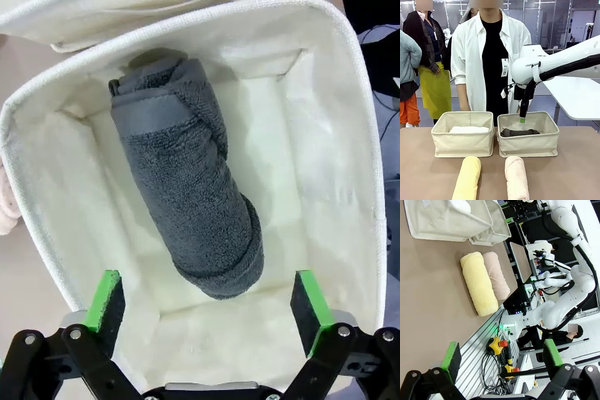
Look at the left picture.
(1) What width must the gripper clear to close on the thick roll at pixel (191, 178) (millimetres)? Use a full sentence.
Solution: The thick roll at pixel (191, 178) measures 65 millimetres across.
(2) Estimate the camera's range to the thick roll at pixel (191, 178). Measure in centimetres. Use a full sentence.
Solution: The depth of the thick roll at pixel (191, 178) is 20.3 centimetres.
